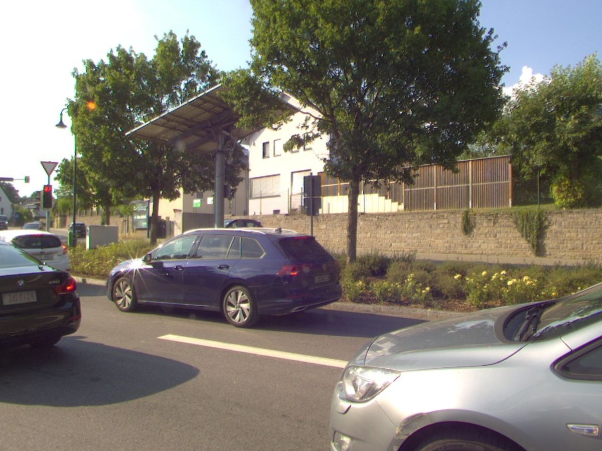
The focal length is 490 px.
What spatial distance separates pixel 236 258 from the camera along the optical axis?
7.60 meters

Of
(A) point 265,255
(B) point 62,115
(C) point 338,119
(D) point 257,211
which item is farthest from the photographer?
(D) point 257,211

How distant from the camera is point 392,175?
1252cm

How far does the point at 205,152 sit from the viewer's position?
17411mm

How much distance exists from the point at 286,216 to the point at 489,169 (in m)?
13.5

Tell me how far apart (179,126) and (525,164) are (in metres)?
16.0

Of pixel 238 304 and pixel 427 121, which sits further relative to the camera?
pixel 427 121

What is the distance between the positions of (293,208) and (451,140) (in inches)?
1188

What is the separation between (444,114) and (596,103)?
1556 centimetres

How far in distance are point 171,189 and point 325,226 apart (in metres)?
14.1

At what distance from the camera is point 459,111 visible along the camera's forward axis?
9056 mm

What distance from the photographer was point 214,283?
7625 mm

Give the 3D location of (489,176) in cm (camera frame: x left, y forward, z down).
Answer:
(-956, 2523, -240)

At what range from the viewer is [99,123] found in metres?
16.8

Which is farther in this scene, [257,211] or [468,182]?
[257,211]

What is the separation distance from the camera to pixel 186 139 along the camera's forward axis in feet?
51.9

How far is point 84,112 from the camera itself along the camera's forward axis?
16380 mm

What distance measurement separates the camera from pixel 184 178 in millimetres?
18184

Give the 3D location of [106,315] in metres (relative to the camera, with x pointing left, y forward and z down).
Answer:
(3.37, 8.44, 1.50)

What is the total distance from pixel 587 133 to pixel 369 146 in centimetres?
1422

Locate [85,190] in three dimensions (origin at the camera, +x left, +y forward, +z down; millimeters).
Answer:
(12718, 28805, -1978)

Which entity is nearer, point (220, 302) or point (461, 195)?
point (220, 302)

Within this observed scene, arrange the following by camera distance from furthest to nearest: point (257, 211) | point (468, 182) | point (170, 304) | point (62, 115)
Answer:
point (257, 211) > point (468, 182) > point (62, 115) > point (170, 304)
